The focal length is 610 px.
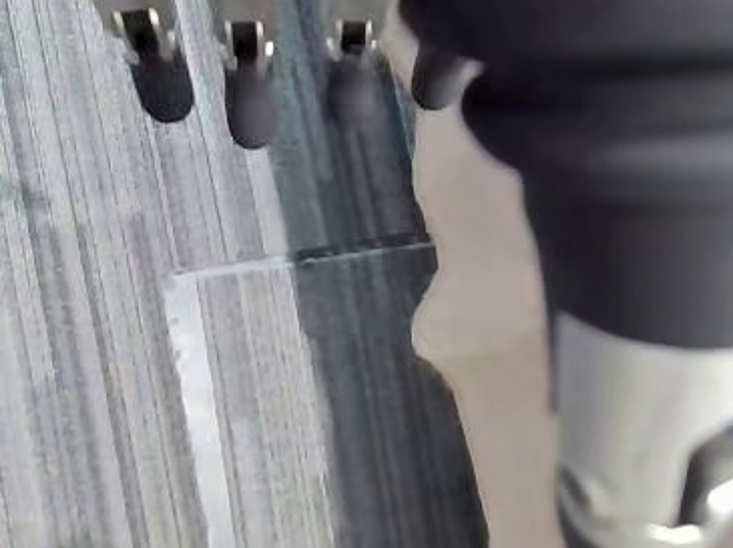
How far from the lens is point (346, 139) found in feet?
2.320

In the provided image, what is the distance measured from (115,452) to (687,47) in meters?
0.593

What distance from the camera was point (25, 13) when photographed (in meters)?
0.535

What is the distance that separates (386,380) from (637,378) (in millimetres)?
634

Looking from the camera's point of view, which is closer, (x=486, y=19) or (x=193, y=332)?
(x=486, y=19)

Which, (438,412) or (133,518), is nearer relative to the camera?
(133,518)

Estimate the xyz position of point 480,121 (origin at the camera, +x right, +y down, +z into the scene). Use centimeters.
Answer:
(1.3, -1.7, 6.9)

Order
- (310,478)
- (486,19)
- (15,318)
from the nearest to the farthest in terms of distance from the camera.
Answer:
1. (486,19)
2. (15,318)
3. (310,478)

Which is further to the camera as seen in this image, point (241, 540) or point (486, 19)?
point (241, 540)

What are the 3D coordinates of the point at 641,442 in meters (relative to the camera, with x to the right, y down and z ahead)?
(0.033, 0.020, 0.080)

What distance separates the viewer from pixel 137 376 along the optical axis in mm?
568

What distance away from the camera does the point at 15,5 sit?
0.531 meters

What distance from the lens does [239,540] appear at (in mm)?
606

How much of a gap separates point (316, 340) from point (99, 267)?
0.236 metres

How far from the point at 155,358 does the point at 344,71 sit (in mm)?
488

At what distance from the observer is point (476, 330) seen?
46.2 cm

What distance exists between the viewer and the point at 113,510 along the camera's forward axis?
553 mm

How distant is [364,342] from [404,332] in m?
0.056

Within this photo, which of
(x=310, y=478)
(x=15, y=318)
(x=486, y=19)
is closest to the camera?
(x=486, y=19)

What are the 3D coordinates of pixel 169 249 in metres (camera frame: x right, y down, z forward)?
(-0.194, -0.023, 0.588)

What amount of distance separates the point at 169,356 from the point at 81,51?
12.19 inches

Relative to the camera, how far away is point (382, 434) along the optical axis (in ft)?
2.272

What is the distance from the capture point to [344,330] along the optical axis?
68.0 centimetres
